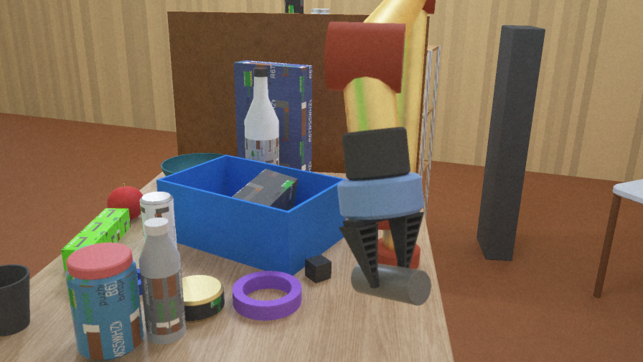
I need to know which is nearer the camera, the spot at pixel [413, 279] or the jar located at [104, 301]. Answer: Should be the spot at pixel [413, 279].
Where along the depth axis is the can located at [202, 297], counting from the camera? Answer: 785 mm or so.
Tell me if the cylinder located at [395, 284] is farther away than the spot at pixel [351, 261]. Write 1 for yes and 0 for no. Answer: 0
How far is the spot at pixel [108, 200] from where the picture was taken? Answer: I'd estimate 1105 mm.
Distance from camera: which is greater, the spot at pixel [164, 317] or the spot at pixel [189, 42]? Answer: The farther one is the spot at pixel [189, 42].
What's the camera's distance to the spot at pixel [508, 200]? Answer: Close to 2314 mm.
